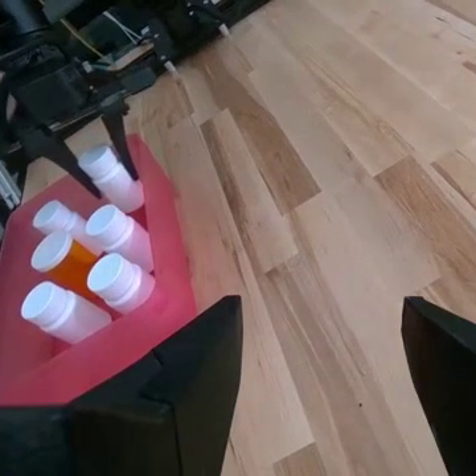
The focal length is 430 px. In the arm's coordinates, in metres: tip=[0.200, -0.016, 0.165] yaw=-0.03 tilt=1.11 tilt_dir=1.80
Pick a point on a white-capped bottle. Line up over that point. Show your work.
White-capped bottle: pixel (56, 218)
Spot straight below the gripper: (455, 459)
Error right in the image ~ -0.319 m
Error up in the image ~ 0.233 m
Image right, in the arm's axes = (cos(yaw), sin(yaw)) = (cos(-0.03), sin(-0.03)) = (1.000, -0.030)
Image up, in the arm's axes = (-sin(yaw), cos(yaw)) = (0.030, 1.000)
Move = error right * image right + error up * image up = -0.319 * (1.000, -0.030) + 0.233 * (0.030, 1.000) = (-0.312, 0.243) m
Goal = tip + move = (0.200, -0.016) + (-0.312, 0.243) = (-0.112, 0.227) m
Distance to move = sqrt((-0.312)**2 + 0.243**2) = 0.395 m
Lined up already (within 0.02 m)? 0.395 >= 0.02, so no
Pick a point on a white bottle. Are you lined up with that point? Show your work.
White bottle: pixel (66, 316)
Spot straight below the gripper: (455, 459)
Error right in the image ~ -0.284 m
Error up in the image ~ 0.127 m
Image right, in the arm's axes = (cos(yaw), sin(yaw)) = (cos(-0.03), sin(-0.03)) = (1.000, -0.030)
Image up, in the arm's axes = (-sin(yaw), cos(yaw)) = (0.030, 1.000)
Move = error right * image right + error up * image up = -0.284 * (1.000, -0.030) + 0.127 * (0.030, 1.000) = (-0.280, 0.136) m
Goal = tip + move = (0.200, -0.016) + (-0.280, 0.136) = (-0.080, 0.120) m
Distance to move = sqrt((-0.280)**2 + 0.136**2) = 0.311 m
Lined up (within 0.02 m)? 0.311 >= 0.02, so no
